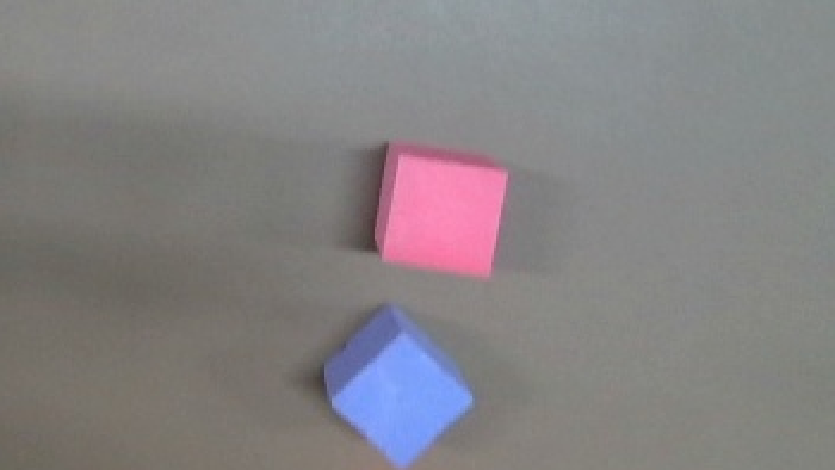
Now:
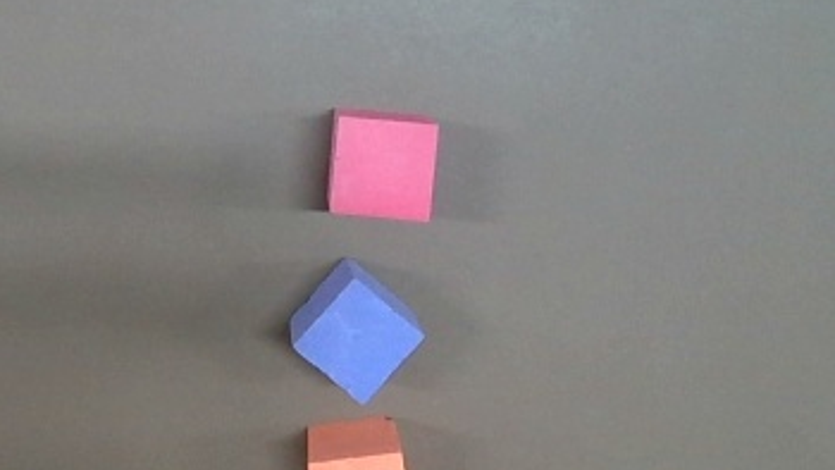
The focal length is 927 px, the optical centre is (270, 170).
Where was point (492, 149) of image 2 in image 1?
[557, 196]
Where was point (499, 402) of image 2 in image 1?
[543, 468]
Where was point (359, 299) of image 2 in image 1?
[405, 355]
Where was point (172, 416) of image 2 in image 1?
[189, 461]
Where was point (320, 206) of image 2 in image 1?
[366, 246]
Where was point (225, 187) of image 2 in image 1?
[263, 219]
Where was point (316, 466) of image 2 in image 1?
out of view
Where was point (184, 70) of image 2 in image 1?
[228, 89]
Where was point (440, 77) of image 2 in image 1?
[506, 115]
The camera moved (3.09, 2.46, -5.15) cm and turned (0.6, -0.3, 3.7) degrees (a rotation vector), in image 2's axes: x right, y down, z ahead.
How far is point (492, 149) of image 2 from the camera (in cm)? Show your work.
Match in image 1: (557, 196)
Lens distortion: small
Without the rotation = (557, 196) rotated by (-0.6, 0.3, -3.7) degrees = (564, 187)
Disparity in x = 564 - 492 = 72 px
Pixels from centre = 564 - 270 = 294 px
Depth = (focal length · move right - pixels from centre · move ahead) / disparity = (927 · 3.09 - 294 · (-5.15)) / 72 = (2864.43 - (-1514.1)) / 72 = 4378.53 / 72 = 60.8 cm
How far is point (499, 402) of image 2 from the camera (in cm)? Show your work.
Match in image 1: (543, 468)
Lens distortion: small
Without the rotation = (543, 468) rotated by (-0.6, 0.3, -3.7) degrees = (568, 461)
Disparity in x = 568 - 499 = 69 px
Pixels from centre = 568 - 270 = 298 px
Depth = (focal length · move right - pixels from centre · move ahead) / disparity = (927 · 3.09 - 298 · (-5.15)) / 69 = (2864.43 - (-1534.7)) / 69 = 4399.13 / 69 = 63.8 cm
